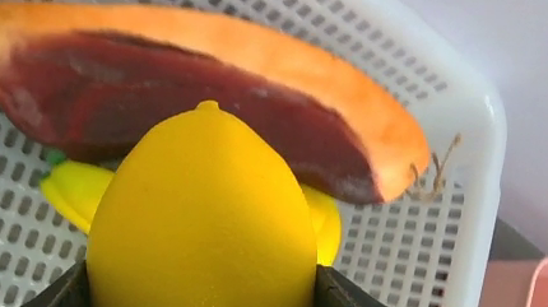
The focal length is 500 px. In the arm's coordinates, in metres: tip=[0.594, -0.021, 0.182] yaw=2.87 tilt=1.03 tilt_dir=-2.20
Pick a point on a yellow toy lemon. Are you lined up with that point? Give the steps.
Yellow toy lemon: pixel (200, 260)
Where the gripper would land if lowered straight down: (209, 272)
Gap right in the image ≈ -0.016 m
Gap up in the image ≈ 0.005 m
Image right, in the arm's axes = (cos(yaw), sin(yaw)) = (cos(2.87), sin(2.87)) = (-0.963, 0.268)
Image up, in the arm's axes = (-sin(yaw), cos(yaw)) = (-0.268, -0.963)
Move = gap right · image right + gap up · image up = -0.016 · (-0.963, 0.268) + 0.005 · (-0.268, -0.963) = (0.014, -0.009) m
Goal = tip + move = (0.594, -0.021) + (0.014, -0.009) = (0.608, -0.030) m
Distance to move = √(0.014² + (-0.009)²) = 0.017 m
Lined up (within 0.02 m)? 0.017 < 0.02, so yes
